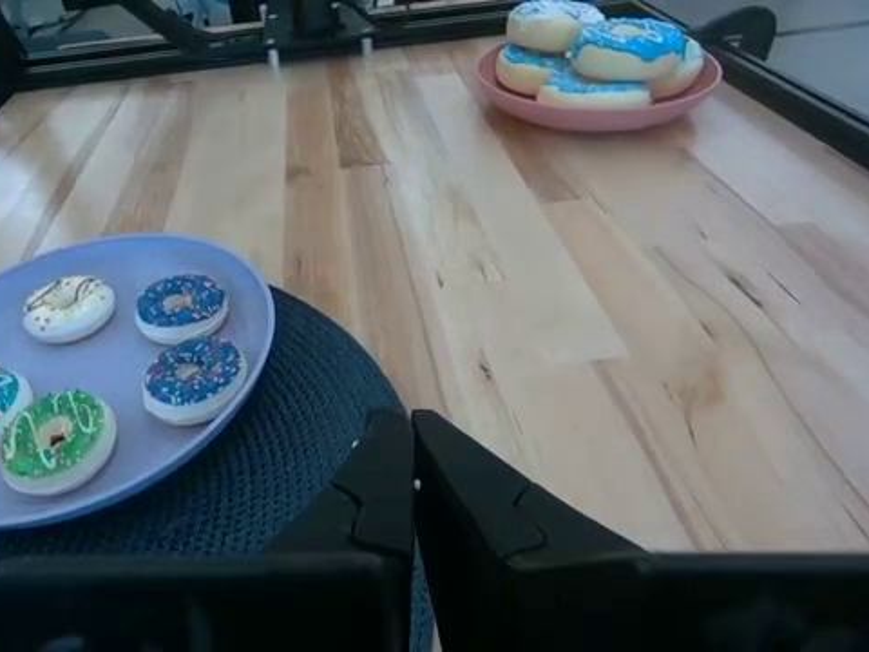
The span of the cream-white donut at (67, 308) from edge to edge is 4.7 centimetres.
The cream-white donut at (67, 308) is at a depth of 32.0 centimetres.
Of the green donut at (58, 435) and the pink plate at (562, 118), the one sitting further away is the pink plate.
